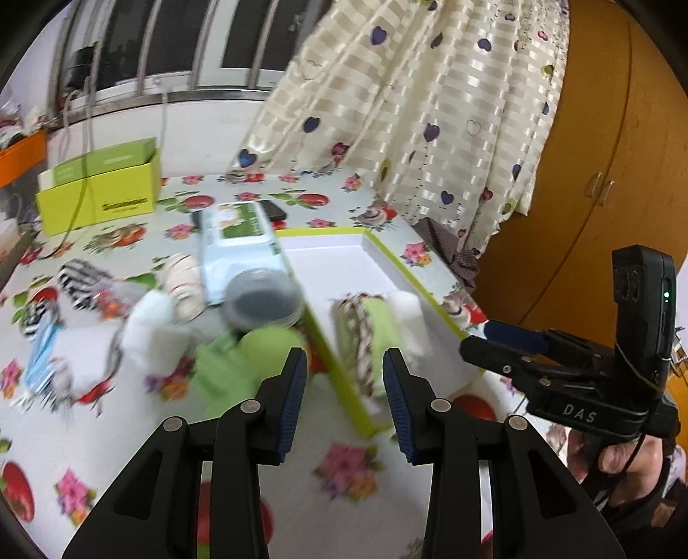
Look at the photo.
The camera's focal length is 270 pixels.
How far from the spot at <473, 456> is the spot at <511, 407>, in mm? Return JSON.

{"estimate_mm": 273}

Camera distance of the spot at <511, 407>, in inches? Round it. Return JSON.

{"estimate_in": 10}

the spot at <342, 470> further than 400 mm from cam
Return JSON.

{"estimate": false}

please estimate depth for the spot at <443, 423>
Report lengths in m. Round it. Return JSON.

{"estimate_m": 0.07}

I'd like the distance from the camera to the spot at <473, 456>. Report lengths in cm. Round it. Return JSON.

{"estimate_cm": 5}

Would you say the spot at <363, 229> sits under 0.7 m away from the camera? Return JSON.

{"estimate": true}

